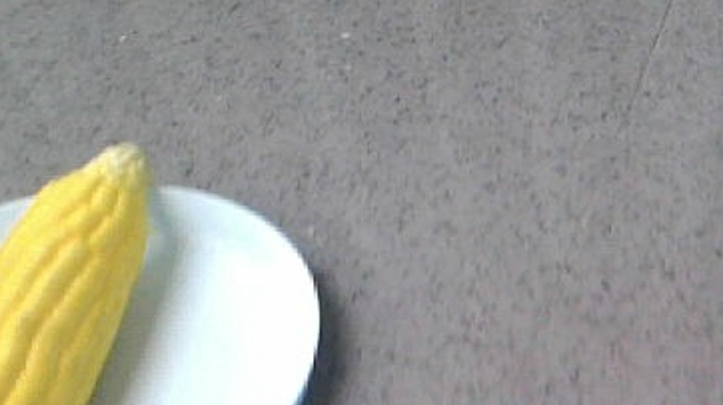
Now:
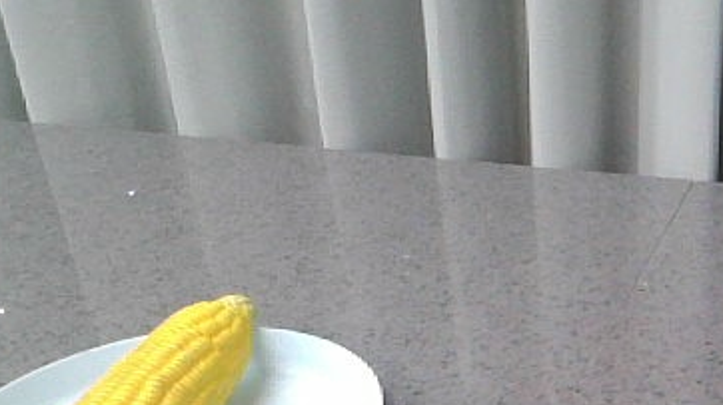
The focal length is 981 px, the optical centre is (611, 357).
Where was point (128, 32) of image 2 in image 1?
out of view
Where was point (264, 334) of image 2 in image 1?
[165, 194]
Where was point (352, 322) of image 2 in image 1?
[281, 151]
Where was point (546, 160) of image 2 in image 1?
out of view
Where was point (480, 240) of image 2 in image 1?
[442, 5]
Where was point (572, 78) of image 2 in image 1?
out of view
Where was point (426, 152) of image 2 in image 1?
out of view
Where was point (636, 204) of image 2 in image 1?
out of view
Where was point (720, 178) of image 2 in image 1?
out of view
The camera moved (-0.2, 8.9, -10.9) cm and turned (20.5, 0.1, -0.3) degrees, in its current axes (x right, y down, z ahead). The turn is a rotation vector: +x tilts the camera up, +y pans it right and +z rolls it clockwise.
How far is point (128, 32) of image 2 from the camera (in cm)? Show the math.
Match in image 1: out of view, so can't triangulate
Depth ≈ 88.9 cm
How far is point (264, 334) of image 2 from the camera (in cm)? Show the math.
Match in image 1: (165, 194)
Lens distortion: small
Without the rotation = (165, 194) rotated by (-20.5, -0.1, 0.3) degrees = (161, 546)
Shift in y = 546 - 334 = 212 px
Pixels from centre = 546 - 357 = 189 px
Depth = (focal length * move down - pixels from centre * move ahead) / shift = (981 * 8.9 - 189 * (-10.9)) / 212 = (8730.9 - (-2060.1)) / 212 = 10791 / 212 = 50.9 cm
